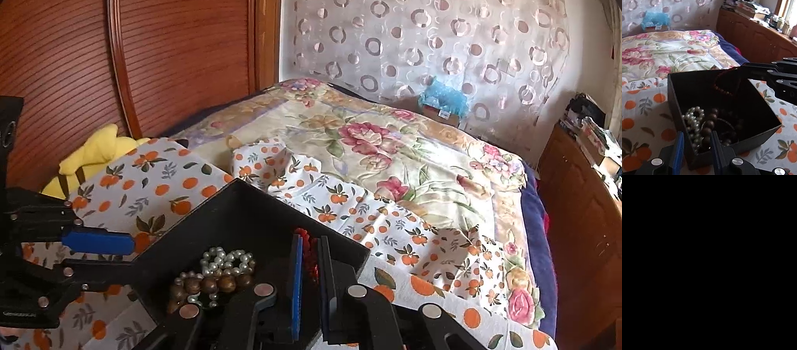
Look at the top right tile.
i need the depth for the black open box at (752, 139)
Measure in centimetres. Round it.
14 cm

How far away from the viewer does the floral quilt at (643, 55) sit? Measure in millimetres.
865 mm

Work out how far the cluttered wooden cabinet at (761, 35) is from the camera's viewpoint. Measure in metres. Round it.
1.45 m

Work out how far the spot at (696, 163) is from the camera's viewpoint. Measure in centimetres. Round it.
13 cm

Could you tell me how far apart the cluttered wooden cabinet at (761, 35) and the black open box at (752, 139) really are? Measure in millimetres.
1572 mm

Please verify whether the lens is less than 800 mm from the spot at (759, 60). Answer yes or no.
No

